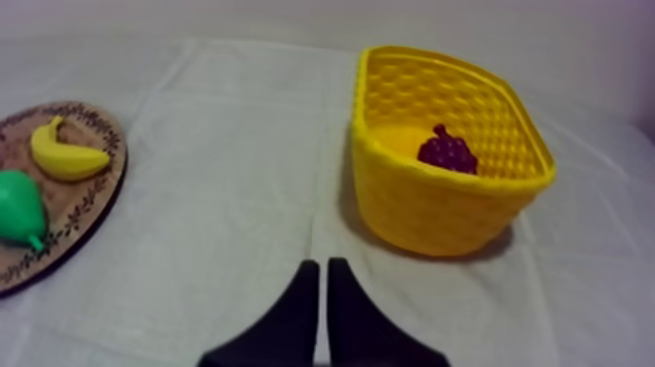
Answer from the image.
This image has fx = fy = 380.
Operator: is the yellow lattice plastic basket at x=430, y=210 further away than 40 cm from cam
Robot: no
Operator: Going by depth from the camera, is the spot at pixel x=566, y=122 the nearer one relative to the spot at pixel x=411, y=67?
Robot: no
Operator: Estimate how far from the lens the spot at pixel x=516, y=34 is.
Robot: That's 57.6 cm.
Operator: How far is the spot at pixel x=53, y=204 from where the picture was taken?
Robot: Maybe 27.7 cm.
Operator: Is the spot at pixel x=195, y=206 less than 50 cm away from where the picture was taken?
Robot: yes
